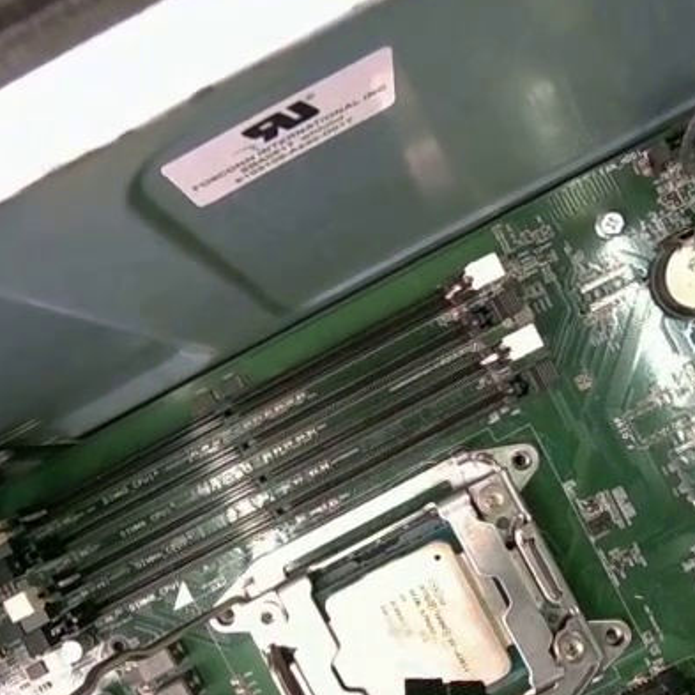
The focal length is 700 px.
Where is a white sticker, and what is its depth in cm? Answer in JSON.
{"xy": [352, 94], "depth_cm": 8.5}
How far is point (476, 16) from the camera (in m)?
0.083
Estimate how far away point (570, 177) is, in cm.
19.3
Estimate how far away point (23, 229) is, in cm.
7.8
